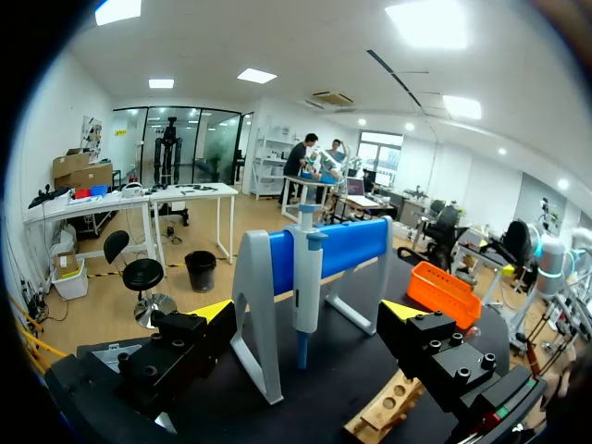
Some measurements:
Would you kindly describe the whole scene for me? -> A pipette hangs on a stand with a blue bar and grey legs, on a dark table between two black gripper fingers. Behind it is a bright workshop or lab with white desks, chairs, shelves and robotic equipment. Two people are busy at a table towards the back of the room.
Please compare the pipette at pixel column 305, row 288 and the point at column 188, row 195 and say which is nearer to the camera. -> pipette at pixel column 305, row 288
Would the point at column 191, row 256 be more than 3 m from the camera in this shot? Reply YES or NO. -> NO
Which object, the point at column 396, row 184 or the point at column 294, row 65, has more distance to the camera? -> point at column 396, row 184
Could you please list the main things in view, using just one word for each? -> Pipette, stand, gripper, basket, table, stool, bin, boxes, desk, chair, shelves, people, lights, window
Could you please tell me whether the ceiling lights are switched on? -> Yes, they are on.
